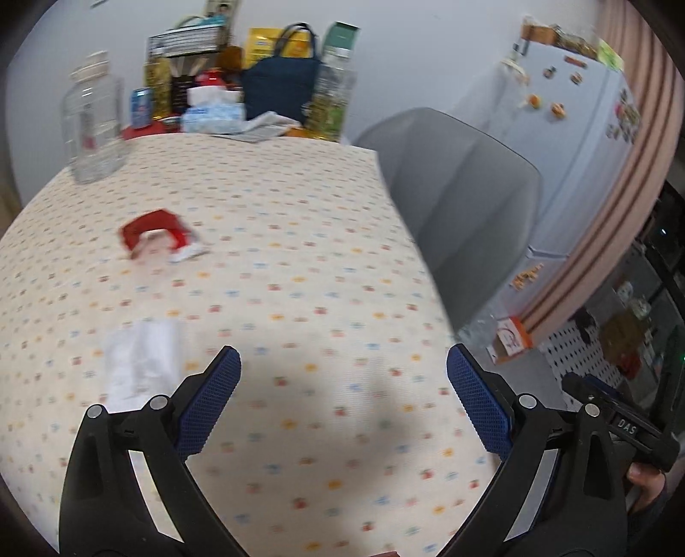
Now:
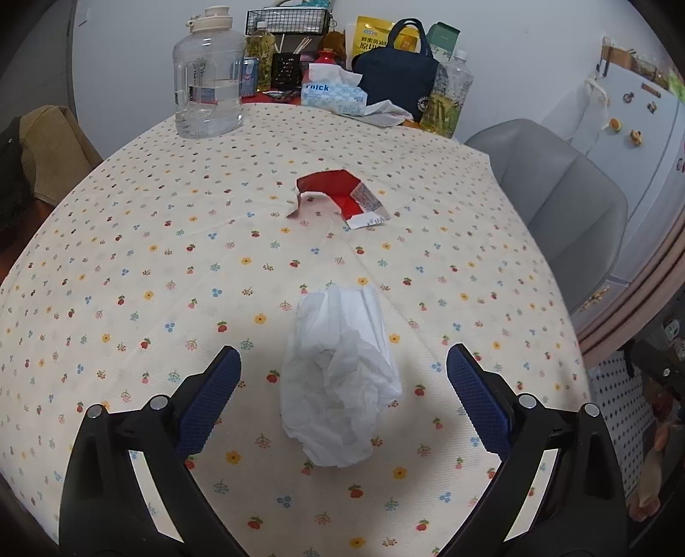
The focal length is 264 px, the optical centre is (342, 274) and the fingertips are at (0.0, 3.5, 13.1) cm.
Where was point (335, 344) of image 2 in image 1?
[130, 372]
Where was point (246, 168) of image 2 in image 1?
[113, 213]
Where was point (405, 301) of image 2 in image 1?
[208, 329]
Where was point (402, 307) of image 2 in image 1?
[204, 335]
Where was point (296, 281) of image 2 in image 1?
[123, 318]
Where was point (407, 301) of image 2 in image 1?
[210, 329]
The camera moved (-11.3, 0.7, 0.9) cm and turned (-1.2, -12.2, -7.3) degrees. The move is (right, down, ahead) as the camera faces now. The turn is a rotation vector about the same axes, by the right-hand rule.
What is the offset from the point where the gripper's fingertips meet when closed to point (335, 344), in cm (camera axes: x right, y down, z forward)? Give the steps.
Match in image 1: (130, 372)
Lens distortion: too large to triangulate
Estimated depth ≈ 14.1 cm
Right of the camera ≈ -0.4 cm
Down from the camera ≈ 3.9 cm
From the fingertips = (right, down, depth) - fingertips = (-0.4, 3.9, 14.1) - (0.0, 3.5, 13.1) = (-0.4, 0.4, 1.0) cm
Between the fingers? maybe
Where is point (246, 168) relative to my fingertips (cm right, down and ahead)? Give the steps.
Match in image 1: (113, 213)
Lens distortion: too large to triangulate
Estimated depth ≈ 27.8 cm
Right of the camera ≈ -11.2 cm
Down from the camera ≈ -12.4 cm
From the fingertips = (right, down, depth) - fingertips = (-11.2, -12.4, 27.8) - (0.0, 3.5, 13.1) = (-11.2, -15.9, 14.7) cm
Between the fingers? no
